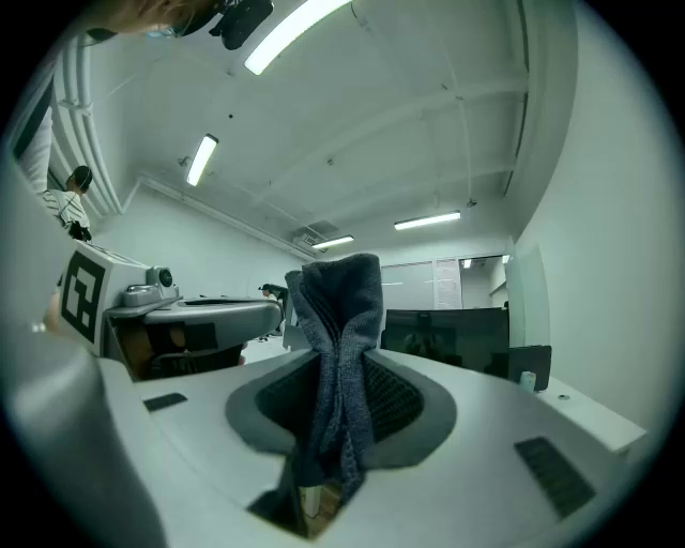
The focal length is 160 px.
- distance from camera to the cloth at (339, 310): 0.1 m.
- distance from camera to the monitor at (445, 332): 0.7 m.
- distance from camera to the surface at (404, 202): 3.3 m.
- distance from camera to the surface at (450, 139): 1.7 m.
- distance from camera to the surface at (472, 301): 4.8 m.
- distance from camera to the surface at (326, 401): 0.1 m.
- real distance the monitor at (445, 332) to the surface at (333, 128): 2.6 m.
